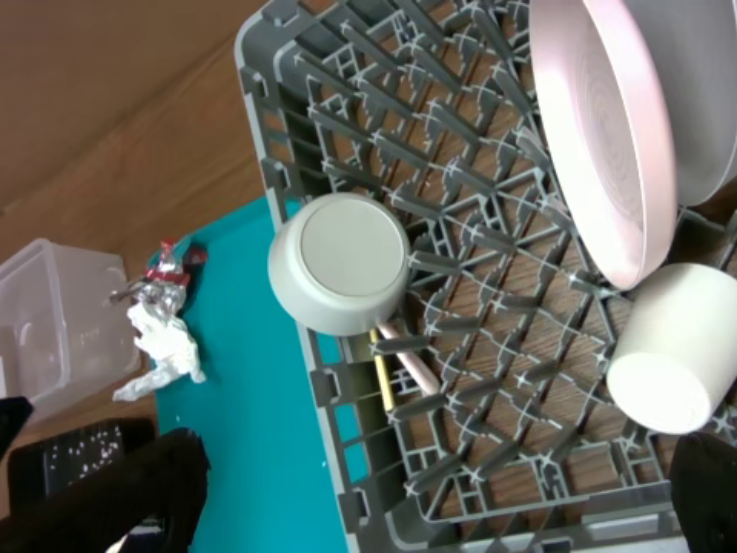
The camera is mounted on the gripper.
Suppose the planner flips the frame vertically. Which side, left or right, holds the pale pink plate located at (598, 85)?
[A] right [B] left
Answer: A
If the pale pink plate located at (598, 85) were knocked straight sideways toward the farther of the photo's left and right edges, which edge would it head for, right or left?
[A] right [B] left
Answer: B
